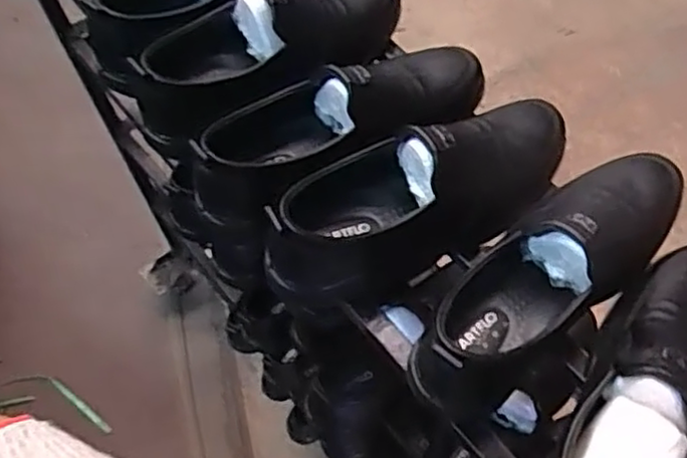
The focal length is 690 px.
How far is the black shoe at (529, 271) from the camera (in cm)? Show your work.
Edge pixels: (662, 155), (432, 407)
Physical size across the view: about 26.8 cm
Size in pixels = sqrt((662 - 432)^2 + (407 - 155)^2) = 341 px
Distance from the camera = focal length * physical size / size in pixels = 690 * 26.8 / 341 = 54.2 cm
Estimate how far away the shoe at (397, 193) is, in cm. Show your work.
Edge pixels: (265, 277), (565, 127)
Physical size across the view: about 28.3 cm
Size in pixels = sqrt((565 - 265)^2 + (277 - 127)^2) = 335 px
Distance from the camera = focal length * physical size / size in pixels = 690 * 28.3 / 335 = 58.3 cm
